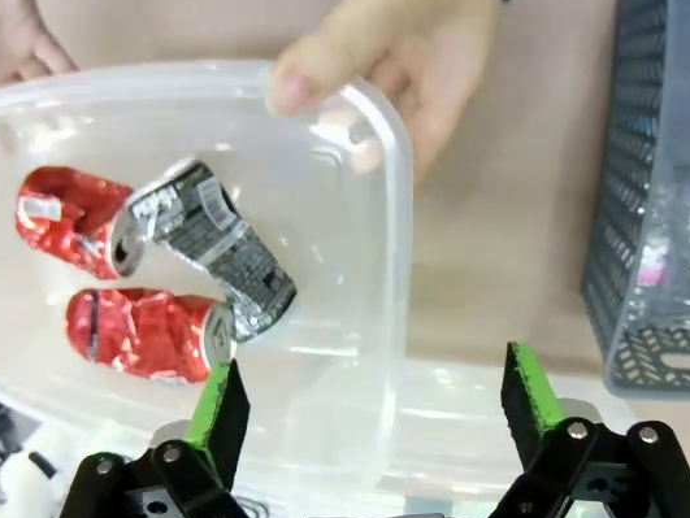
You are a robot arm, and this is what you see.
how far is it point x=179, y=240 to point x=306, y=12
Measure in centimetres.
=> 22.3
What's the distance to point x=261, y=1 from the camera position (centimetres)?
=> 34.6
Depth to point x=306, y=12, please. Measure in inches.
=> 13.5
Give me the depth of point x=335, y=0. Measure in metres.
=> 0.335
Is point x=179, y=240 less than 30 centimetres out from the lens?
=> yes
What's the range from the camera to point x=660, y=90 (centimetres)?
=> 21.6
